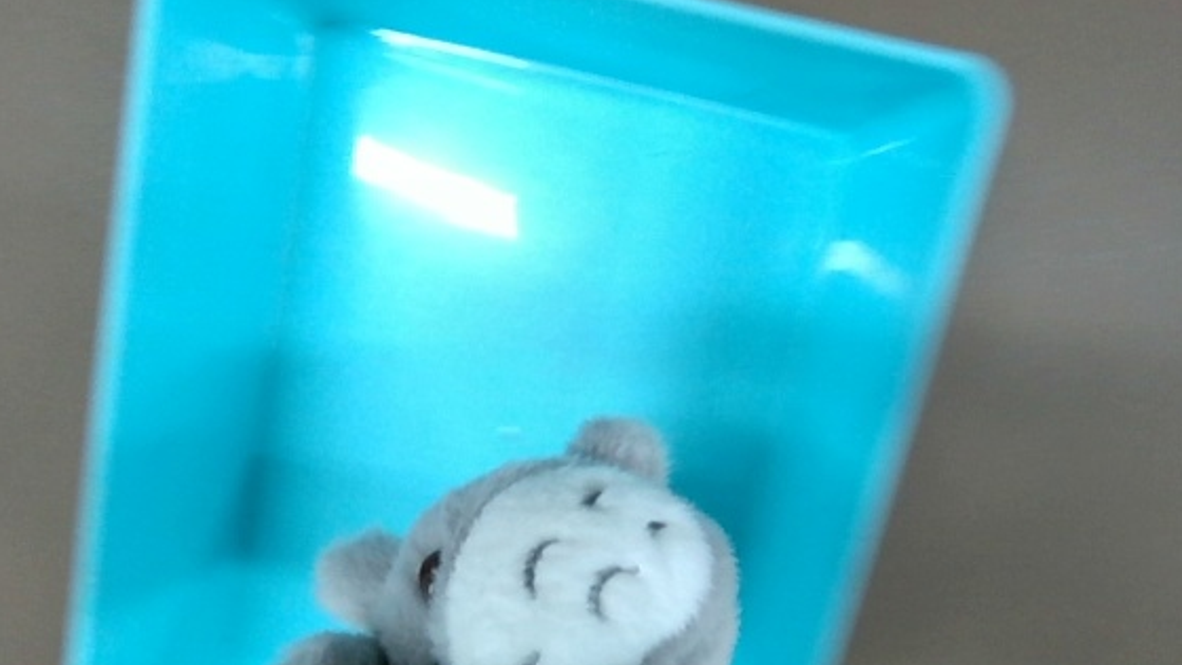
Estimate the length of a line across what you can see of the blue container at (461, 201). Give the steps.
True size ≈ 24.7 cm
Edge pixels: (99, 352), (906, 441)
Size in the image = √((906 - 99)² + (441 - 352)²) = 812 px
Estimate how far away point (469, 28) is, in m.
0.300
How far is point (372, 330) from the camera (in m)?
0.341
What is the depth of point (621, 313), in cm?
33.9
